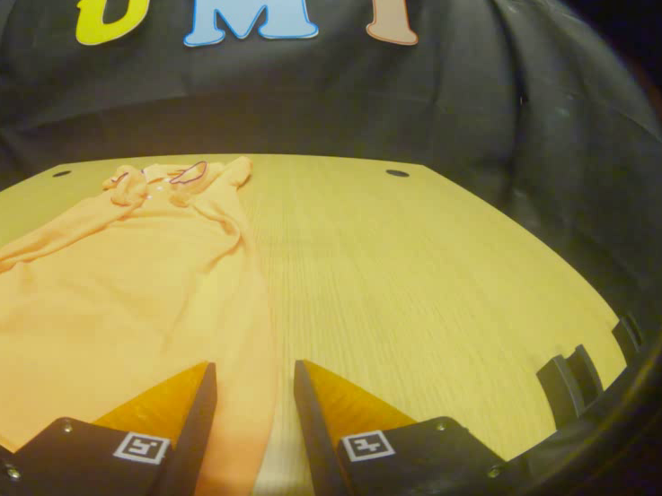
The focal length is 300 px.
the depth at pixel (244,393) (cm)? 14.4 cm
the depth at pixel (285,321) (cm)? 21.0 cm
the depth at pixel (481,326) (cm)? 22.8 cm
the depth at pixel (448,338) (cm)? 21.2 cm
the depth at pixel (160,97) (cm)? 59.3 cm
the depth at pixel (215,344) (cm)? 17.2 cm
